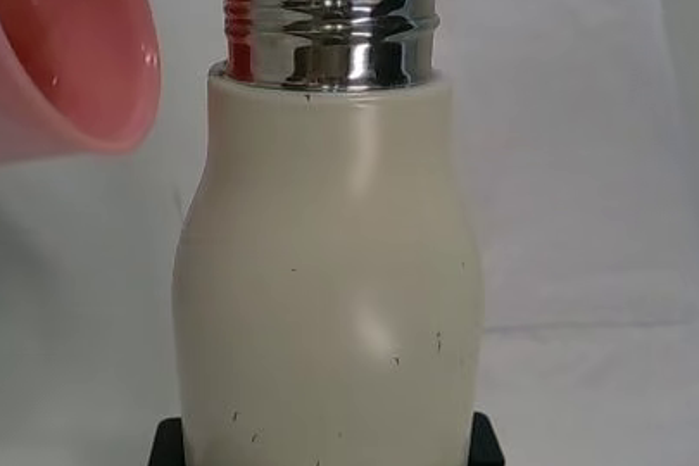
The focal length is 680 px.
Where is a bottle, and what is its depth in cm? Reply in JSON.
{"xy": [328, 292], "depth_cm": 12.5}
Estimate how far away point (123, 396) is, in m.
0.279
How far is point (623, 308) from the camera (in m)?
0.500
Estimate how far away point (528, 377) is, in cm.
52.1
